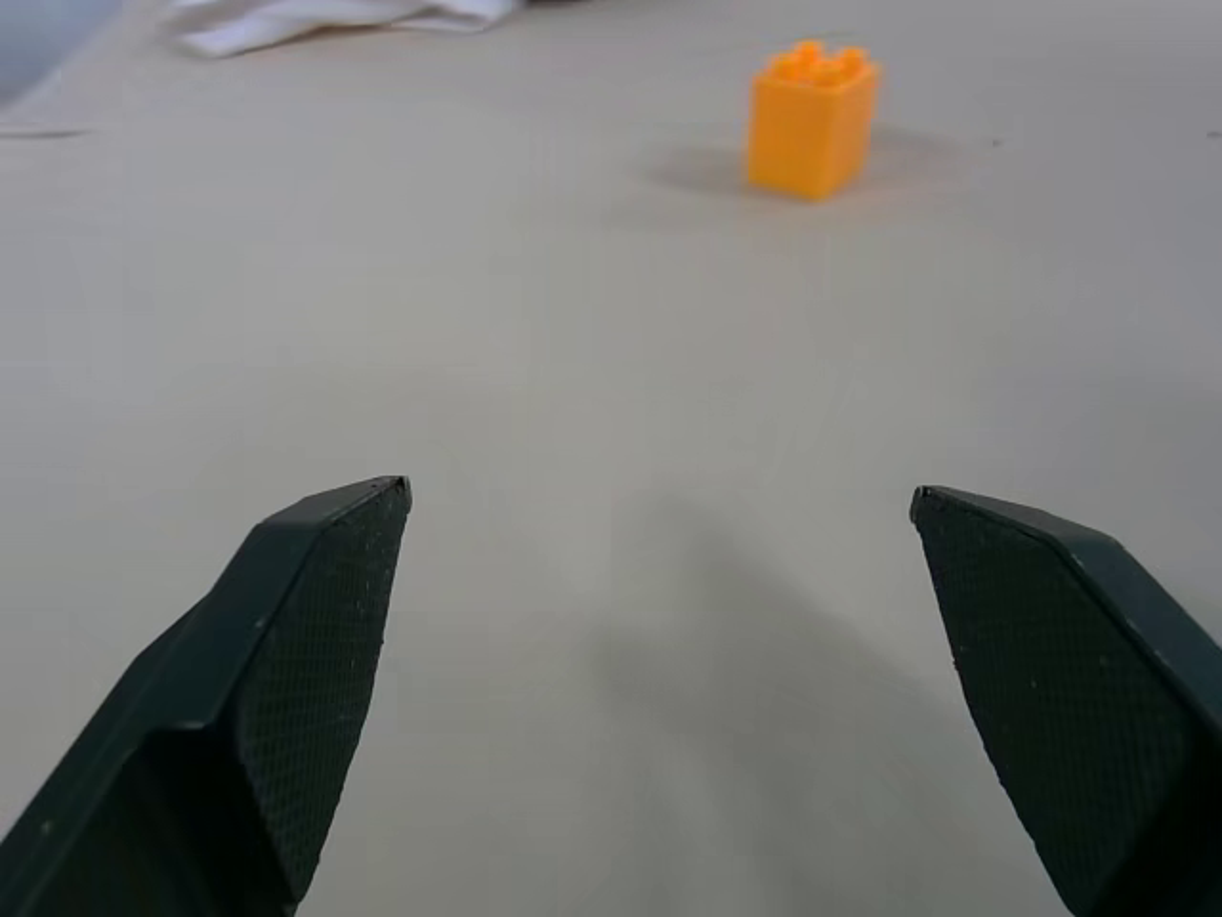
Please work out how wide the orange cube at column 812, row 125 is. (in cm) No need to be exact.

My estimate is 4 centimeters.

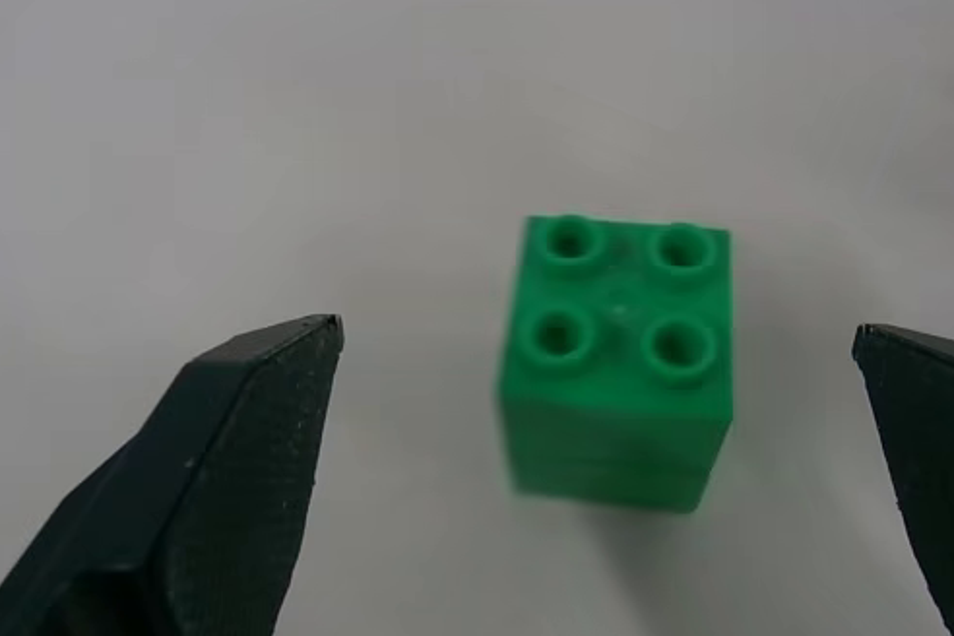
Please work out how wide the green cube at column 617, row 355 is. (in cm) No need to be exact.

My estimate is 3 centimeters.

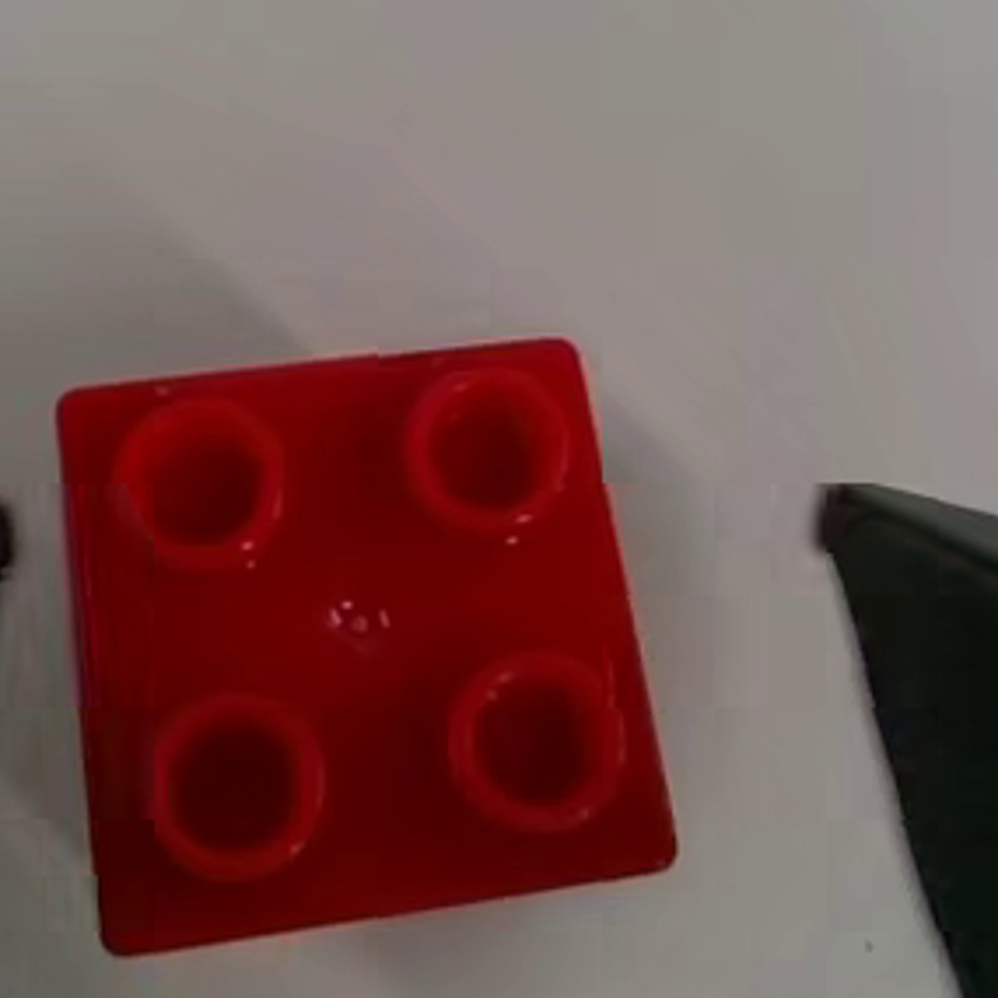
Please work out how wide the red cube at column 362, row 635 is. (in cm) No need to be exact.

My estimate is 4 centimeters.

